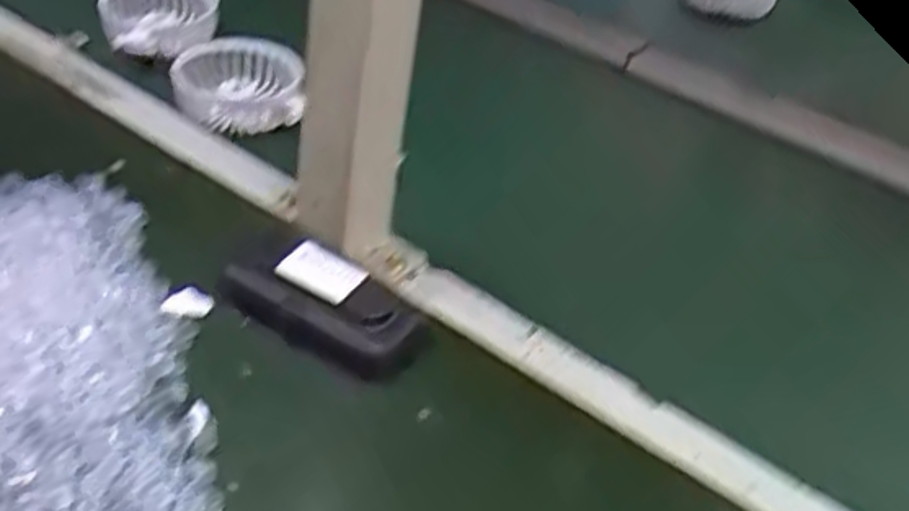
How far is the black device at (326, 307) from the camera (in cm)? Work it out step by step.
Endpoints: (242, 258), (412, 361)
Real span ≈ 10.2 cm
Span in the image = √((412 − 242)² + (361 − 258)²) = 199 px
Focal length ≈ 980 px
Distance = focal length × real span / span in the image = 980 × 10.2 / 199 = 50.2 cm
